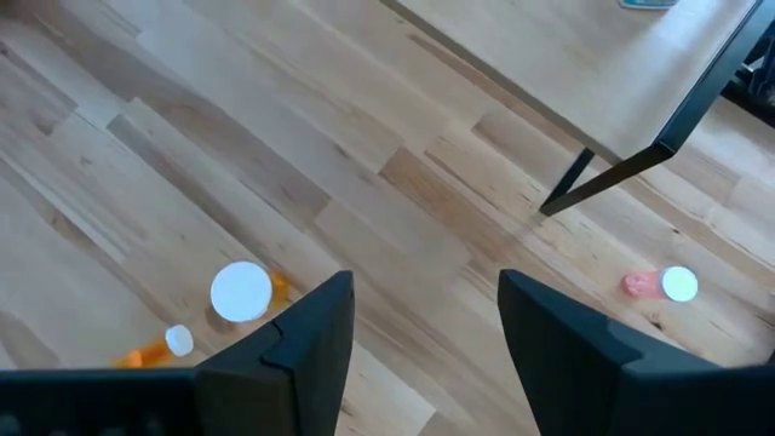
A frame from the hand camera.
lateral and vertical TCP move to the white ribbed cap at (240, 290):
13.1 cm to the left, 10.0 cm down.
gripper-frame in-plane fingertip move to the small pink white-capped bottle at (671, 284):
19.8 cm to the right, 9.4 cm down.
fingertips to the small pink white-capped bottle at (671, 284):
27.4 cm.
